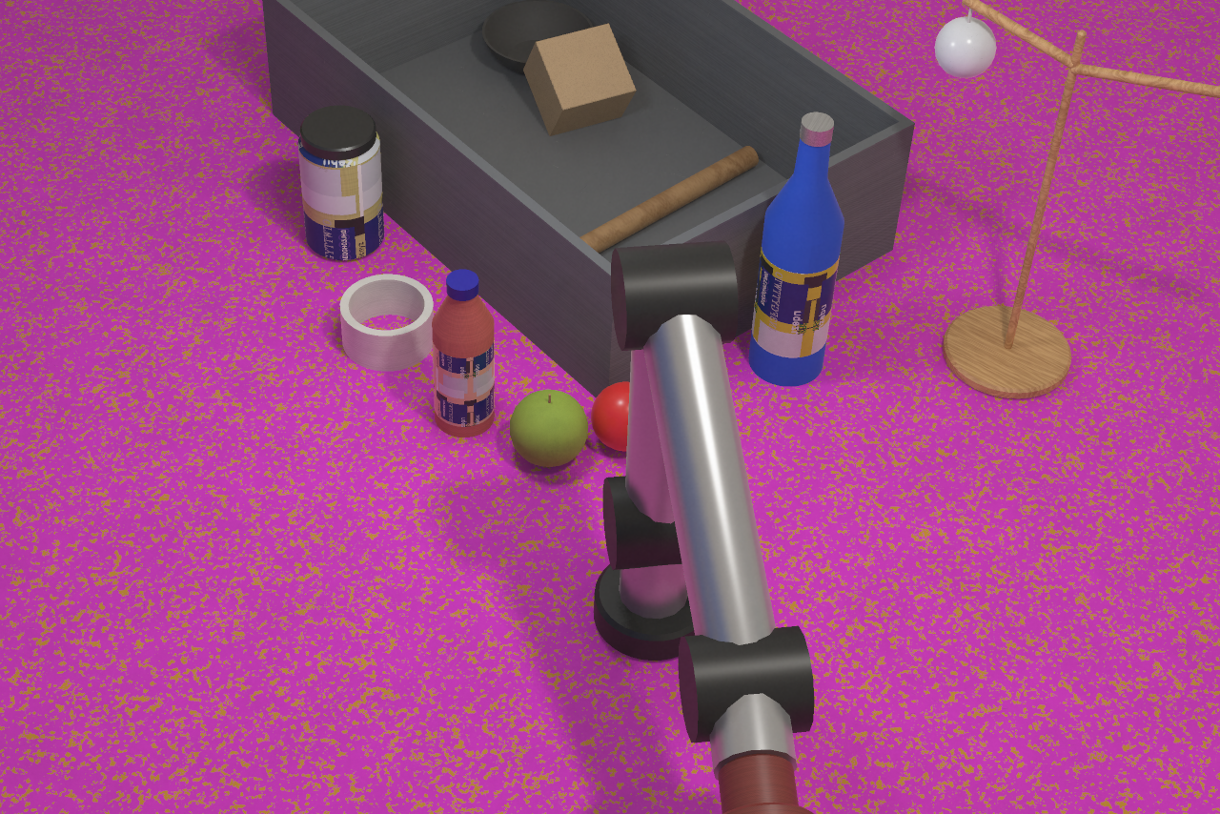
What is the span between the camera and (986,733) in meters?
1.793

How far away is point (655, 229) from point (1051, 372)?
453mm

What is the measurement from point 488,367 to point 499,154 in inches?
17.20

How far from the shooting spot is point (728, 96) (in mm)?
2342

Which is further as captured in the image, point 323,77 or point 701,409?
point 323,77

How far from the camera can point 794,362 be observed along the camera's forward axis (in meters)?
2.067

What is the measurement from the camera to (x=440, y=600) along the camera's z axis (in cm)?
187.6

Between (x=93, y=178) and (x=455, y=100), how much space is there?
0.419 metres

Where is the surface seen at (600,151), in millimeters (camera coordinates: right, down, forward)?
(-10, -289, 2347)

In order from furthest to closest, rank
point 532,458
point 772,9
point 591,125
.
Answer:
point 772,9, point 591,125, point 532,458

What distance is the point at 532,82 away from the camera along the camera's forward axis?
236.2 cm

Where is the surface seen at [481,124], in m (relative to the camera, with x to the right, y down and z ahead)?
(-0.146, -0.322, 2.374)

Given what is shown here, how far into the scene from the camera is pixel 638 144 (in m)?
2.359

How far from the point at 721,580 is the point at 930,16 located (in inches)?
48.76

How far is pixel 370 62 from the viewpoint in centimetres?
241.4

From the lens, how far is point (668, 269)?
1585mm

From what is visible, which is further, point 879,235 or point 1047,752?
point 879,235
